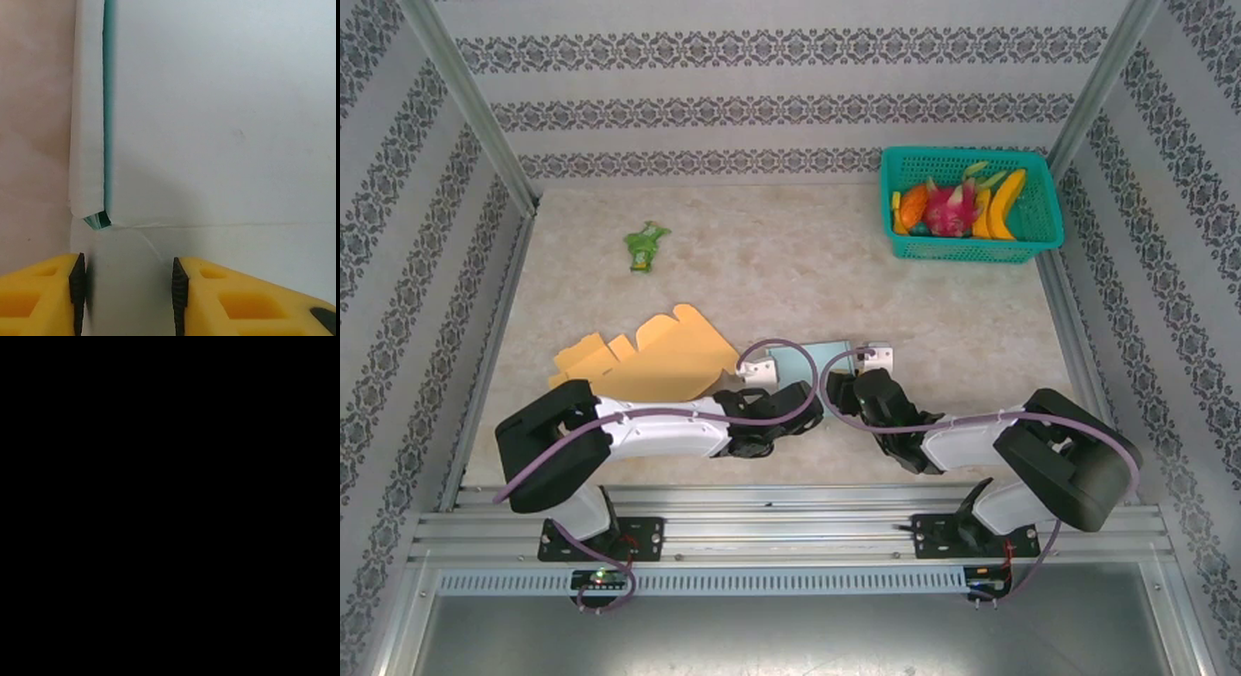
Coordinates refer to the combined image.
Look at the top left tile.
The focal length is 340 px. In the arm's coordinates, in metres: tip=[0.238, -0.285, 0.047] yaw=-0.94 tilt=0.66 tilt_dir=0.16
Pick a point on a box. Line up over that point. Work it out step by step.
Box: at (245, 95)
Where the gripper would land: (130, 272)
Offset right in the picture: about 0.034 m
Offset up in the picture: about 0.052 m
Picture right, in the arm's axes = (cos(yaw), sin(yaw)) = (cos(-0.94), sin(-0.94)) = (0.590, -0.808)
Picture up, in the arm's axes = (-sin(yaw), cos(yaw)) = (0.808, 0.590)
Move = offset right * picture right + offset up * picture up = 0.034 * (0.590, -0.808) + 0.052 * (0.808, 0.590) = (0.062, 0.003) m
Target = tip + move = (0.238, -0.285) + (0.062, 0.003) = (0.300, -0.282) m
Distance to move = sqrt(0.062^2 + 0.003^2) = 0.062 m
Lined up before moving (within 0.02 m)? 0.062 >= 0.02, so no
